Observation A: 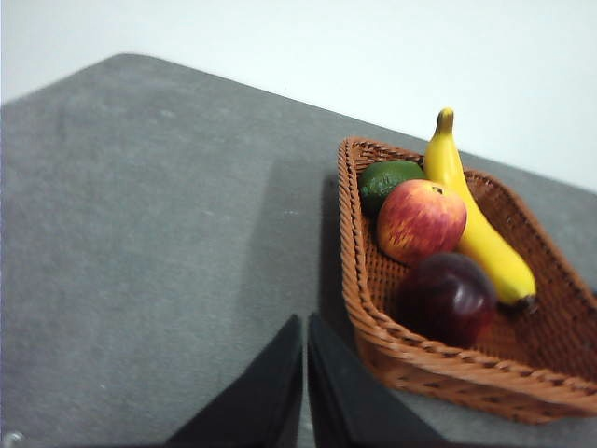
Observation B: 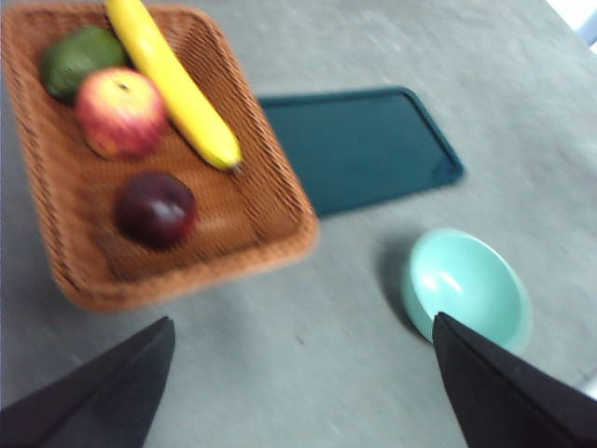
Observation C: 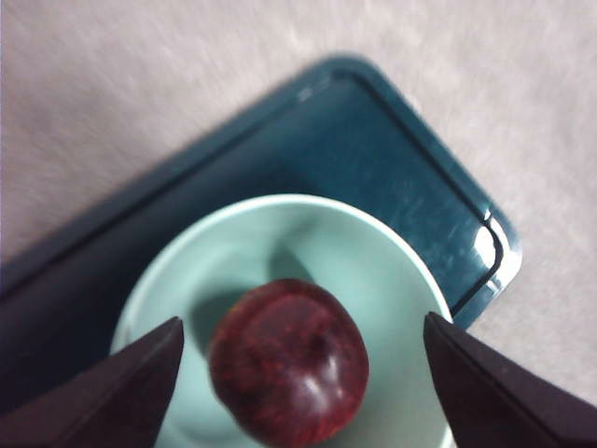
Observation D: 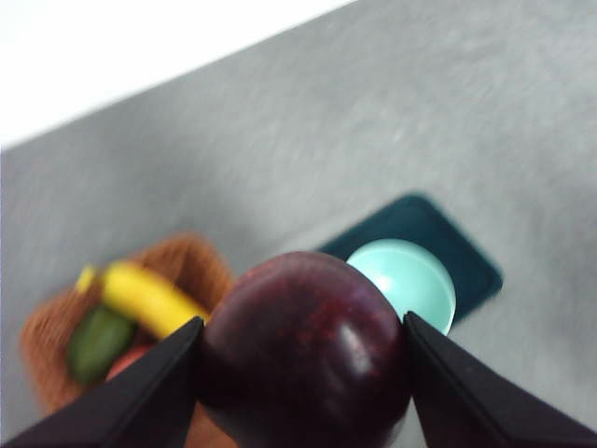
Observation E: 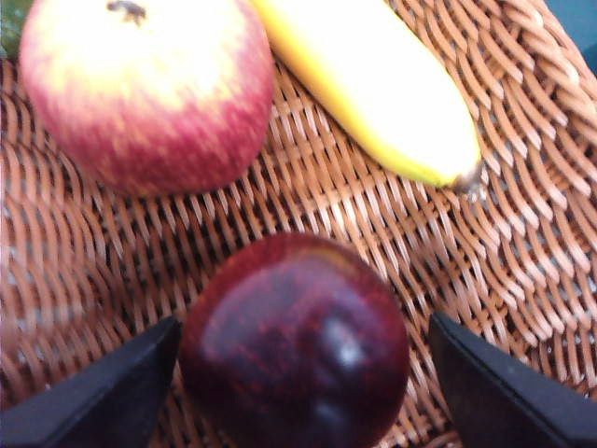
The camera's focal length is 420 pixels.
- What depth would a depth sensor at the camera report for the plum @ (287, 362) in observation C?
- 147 millimetres
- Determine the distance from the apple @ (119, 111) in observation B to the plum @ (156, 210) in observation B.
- 87 millimetres
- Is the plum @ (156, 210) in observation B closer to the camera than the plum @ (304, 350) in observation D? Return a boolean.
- false
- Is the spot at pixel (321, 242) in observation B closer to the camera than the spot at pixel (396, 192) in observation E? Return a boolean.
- false
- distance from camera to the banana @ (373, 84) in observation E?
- 139 millimetres
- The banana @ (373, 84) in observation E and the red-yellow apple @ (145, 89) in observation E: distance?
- 71 millimetres
